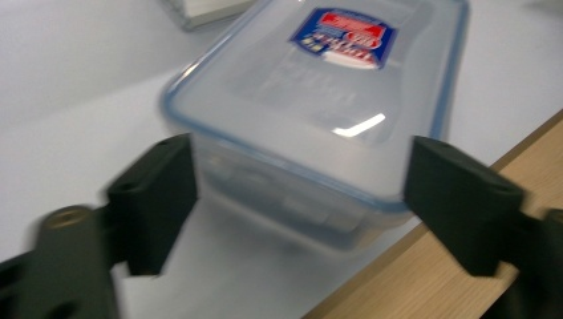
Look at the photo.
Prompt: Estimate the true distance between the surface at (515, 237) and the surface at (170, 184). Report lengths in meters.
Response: Approx. 0.090 meters.

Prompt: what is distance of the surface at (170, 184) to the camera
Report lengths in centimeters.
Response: Approx. 8.3 centimeters.

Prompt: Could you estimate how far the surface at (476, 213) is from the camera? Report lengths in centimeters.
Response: Approx. 7.2 centimeters.

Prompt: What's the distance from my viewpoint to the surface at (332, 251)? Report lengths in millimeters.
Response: Approx. 164 millimeters.

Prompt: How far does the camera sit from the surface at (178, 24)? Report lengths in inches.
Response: Approx. 11.1 inches.

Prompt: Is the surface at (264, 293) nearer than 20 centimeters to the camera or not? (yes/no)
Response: Yes.

